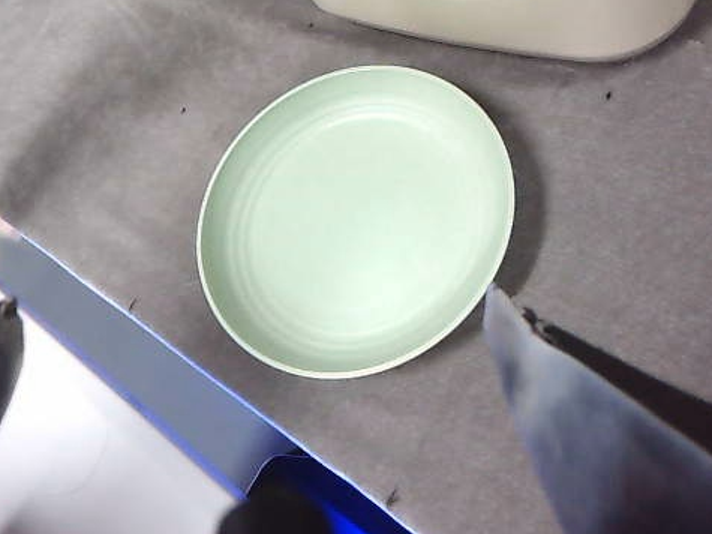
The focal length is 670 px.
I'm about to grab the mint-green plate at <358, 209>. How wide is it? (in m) Best guess: 0.195 metres.
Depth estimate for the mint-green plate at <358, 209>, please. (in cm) It's 41.5 centimetres away.
